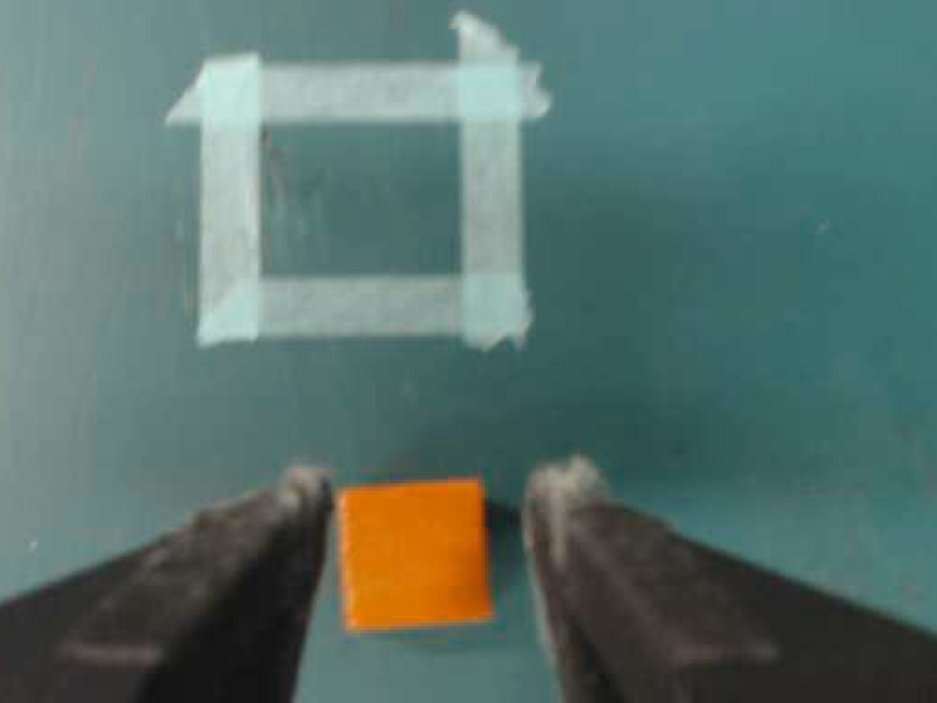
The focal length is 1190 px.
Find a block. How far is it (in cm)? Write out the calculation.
Position in the image: (414, 551)
Edge pixels: (341, 561), (486, 549)
Apparent span = √((486 - 341)² + (561 - 549)²) = 145 px
Physical span ≈ 2.4 cm
Depth = focal length · physical span / apparent span = 1190 · 2.4 / 145 = 19.7 cm
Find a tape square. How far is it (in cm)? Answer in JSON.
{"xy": [352, 196], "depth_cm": 24.3}
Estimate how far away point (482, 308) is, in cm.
24.0
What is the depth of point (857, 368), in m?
0.24
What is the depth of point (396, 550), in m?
0.20
